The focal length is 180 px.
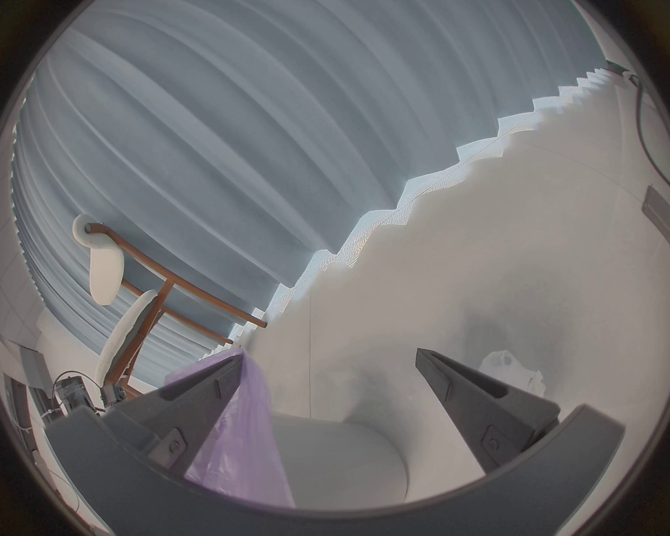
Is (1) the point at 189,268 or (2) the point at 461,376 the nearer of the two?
(2) the point at 461,376

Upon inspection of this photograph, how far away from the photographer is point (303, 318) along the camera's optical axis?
1.835 feet

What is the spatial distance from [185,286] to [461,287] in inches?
31.30

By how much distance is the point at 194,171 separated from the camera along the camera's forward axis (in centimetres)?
40.9

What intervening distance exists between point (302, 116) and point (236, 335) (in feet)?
3.33

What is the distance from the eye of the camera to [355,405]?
0.28 m

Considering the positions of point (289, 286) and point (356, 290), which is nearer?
point (356, 290)

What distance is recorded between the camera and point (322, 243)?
1.785ft

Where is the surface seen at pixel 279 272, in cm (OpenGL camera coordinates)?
(-19.2, -1.3, -60.6)

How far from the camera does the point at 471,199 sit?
354 mm

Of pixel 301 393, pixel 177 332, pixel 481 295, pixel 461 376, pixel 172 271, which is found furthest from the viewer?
pixel 177 332

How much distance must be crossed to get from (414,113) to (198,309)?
1127 mm

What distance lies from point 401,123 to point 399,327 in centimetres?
50.4

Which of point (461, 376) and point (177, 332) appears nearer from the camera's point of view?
point (461, 376)

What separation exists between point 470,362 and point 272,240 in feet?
1.97

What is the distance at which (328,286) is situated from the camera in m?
0.57

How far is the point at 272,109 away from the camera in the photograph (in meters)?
0.35

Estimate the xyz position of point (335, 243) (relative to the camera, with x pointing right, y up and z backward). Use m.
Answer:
(0.002, 0.079, -0.559)

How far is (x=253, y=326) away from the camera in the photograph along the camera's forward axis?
784 millimetres

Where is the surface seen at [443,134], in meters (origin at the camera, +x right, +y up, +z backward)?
(0.289, 0.355, -0.363)

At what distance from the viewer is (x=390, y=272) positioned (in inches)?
16.52

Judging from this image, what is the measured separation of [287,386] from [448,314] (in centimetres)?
42.5

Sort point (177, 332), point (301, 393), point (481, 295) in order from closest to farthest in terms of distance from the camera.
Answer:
point (481, 295) → point (301, 393) → point (177, 332)
